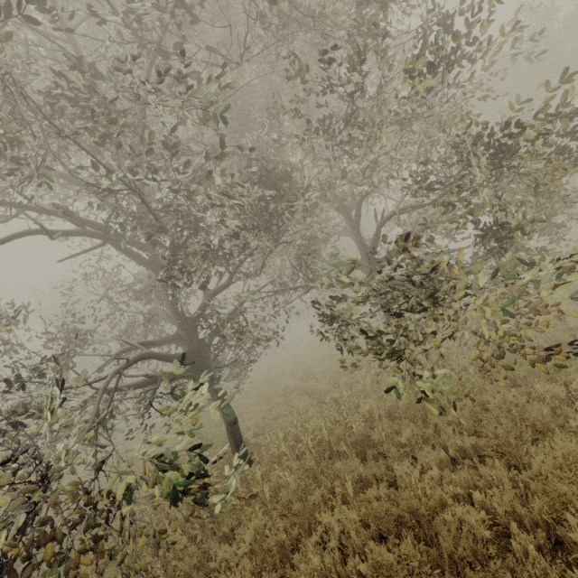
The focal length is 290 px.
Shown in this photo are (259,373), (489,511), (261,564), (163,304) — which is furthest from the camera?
(259,373)

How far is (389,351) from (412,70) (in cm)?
434

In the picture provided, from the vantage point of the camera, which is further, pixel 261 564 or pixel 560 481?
pixel 261 564

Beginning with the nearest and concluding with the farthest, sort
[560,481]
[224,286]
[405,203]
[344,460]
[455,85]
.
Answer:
[560,481]
[455,85]
[344,460]
[224,286]
[405,203]

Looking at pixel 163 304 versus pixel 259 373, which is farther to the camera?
pixel 259 373

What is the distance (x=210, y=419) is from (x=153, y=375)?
298 inches

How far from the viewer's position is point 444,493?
3.95 metres

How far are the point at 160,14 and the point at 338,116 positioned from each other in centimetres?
504

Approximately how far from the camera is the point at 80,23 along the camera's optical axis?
257 inches

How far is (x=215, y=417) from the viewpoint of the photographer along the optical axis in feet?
10.7

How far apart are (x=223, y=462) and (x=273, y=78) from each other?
35.9ft

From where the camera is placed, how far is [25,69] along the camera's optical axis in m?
5.30

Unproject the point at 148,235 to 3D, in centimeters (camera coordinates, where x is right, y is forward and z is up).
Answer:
(-302, 621, 115)

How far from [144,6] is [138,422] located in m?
28.6

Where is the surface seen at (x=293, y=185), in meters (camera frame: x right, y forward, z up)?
(0.09, 6.61, 2.36)

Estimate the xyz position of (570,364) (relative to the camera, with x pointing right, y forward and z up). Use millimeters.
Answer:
(6042, 6207, -1620)

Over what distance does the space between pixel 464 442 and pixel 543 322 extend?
2377 mm

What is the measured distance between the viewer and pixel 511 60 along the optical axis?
3943 millimetres

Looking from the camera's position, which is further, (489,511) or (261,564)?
(261,564)

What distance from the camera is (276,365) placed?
2273cm

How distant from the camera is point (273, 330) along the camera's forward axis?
34.4 feet

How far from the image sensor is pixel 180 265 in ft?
22.0

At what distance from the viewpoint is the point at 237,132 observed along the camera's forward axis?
8.65 metres
